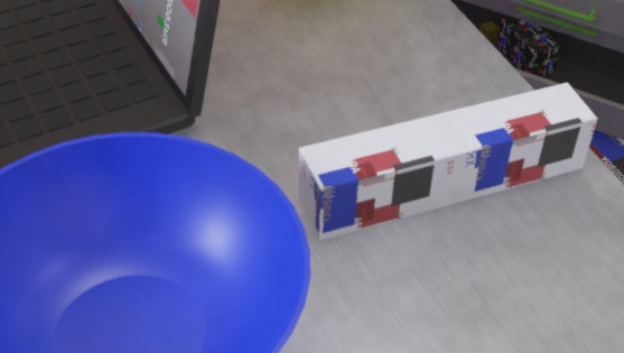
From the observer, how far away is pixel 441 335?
20.93 inches

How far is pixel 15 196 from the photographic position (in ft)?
1.75

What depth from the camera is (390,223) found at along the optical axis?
588 mm

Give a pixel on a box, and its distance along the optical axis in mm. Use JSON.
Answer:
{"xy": [443, 159], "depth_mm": 565}

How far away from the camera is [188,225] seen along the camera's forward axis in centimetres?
55.7

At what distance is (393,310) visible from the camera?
1.780ft

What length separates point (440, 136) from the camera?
577mm

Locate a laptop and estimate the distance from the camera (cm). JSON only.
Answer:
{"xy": [40, 34], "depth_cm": 68.7}

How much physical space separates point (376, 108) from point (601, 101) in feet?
4.32

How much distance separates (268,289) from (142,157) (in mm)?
106

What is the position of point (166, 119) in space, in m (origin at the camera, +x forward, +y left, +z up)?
(0.631, 0.093, 0.036)

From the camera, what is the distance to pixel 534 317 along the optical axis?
0.54m

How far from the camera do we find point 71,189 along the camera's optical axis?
551 mm

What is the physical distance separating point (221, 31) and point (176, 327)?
0.862ft

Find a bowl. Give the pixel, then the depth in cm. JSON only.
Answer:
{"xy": [110, 287], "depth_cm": 54.7}

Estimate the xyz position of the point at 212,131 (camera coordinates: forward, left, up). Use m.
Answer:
(0.641, 0.065, 0.029)
